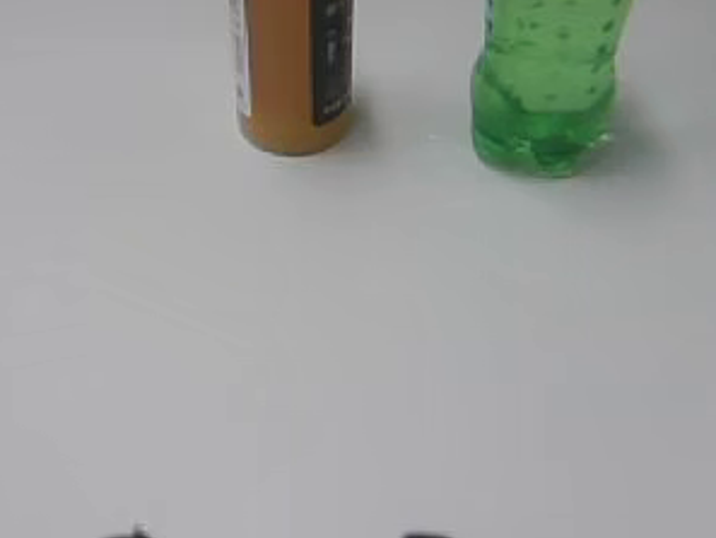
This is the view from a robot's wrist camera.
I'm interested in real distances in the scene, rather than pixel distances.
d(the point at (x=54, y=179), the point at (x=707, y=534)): 11 inches
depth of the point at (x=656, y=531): 15 inches
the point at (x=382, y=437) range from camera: 16 inches
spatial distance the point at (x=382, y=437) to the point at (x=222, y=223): 5 inches
